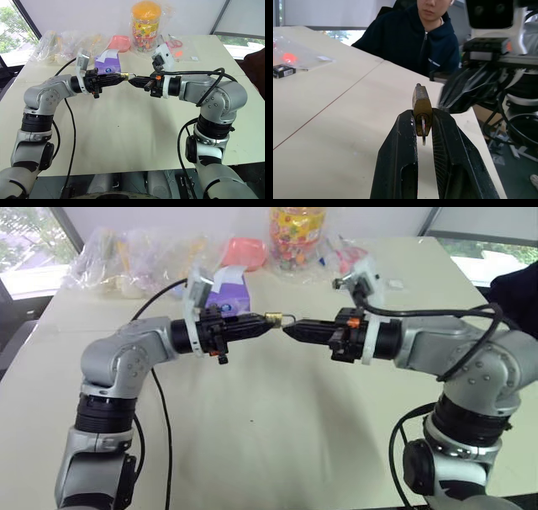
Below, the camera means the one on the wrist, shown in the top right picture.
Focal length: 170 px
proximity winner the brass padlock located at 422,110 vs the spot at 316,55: The brass padlock located at 422,110.
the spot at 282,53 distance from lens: 44cm.
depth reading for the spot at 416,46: 82cm.
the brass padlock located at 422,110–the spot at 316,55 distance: 51cm.
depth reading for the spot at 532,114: 25cm.
